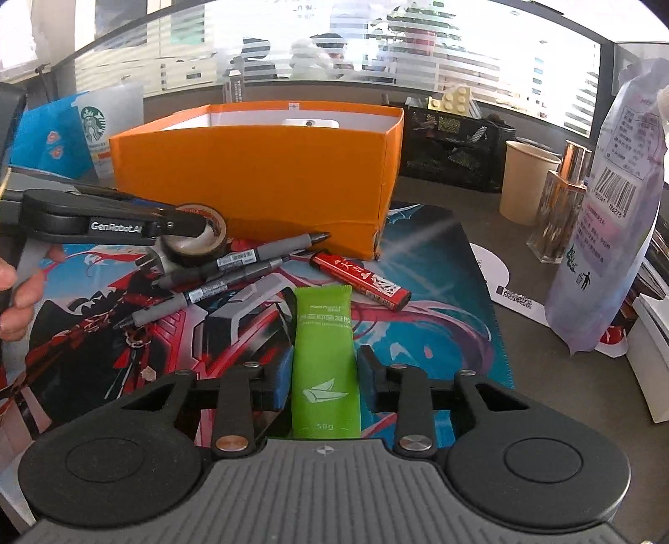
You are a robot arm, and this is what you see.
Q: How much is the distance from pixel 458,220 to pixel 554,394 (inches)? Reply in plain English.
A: roughly 8.7 inches
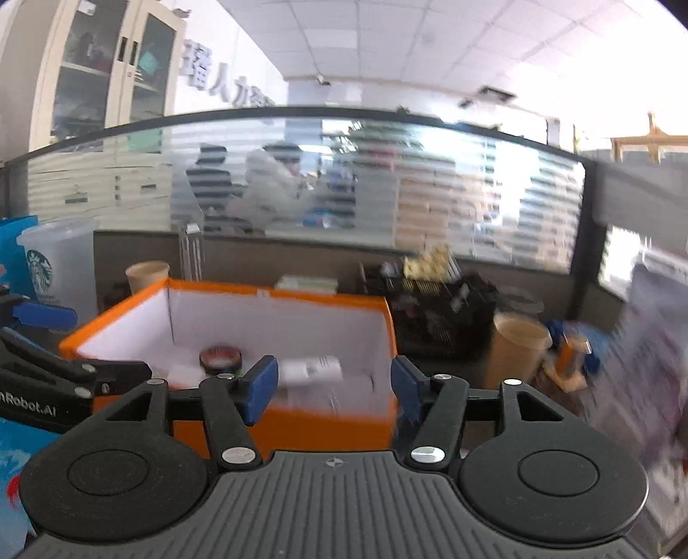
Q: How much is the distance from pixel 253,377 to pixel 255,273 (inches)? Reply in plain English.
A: roughly 17.9 inches
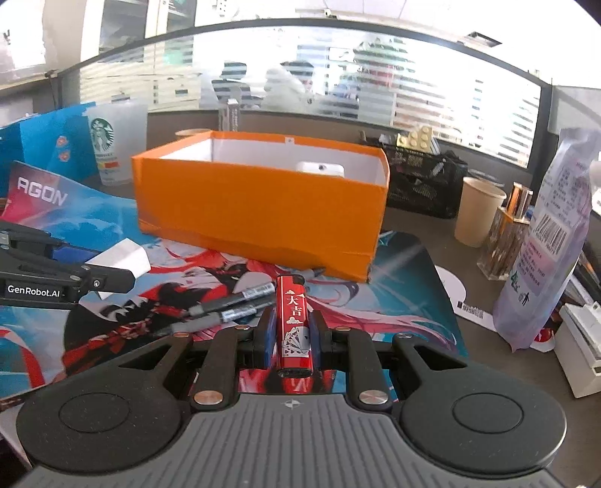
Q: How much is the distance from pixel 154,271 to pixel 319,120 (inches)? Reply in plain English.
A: roughly 17.4 inches
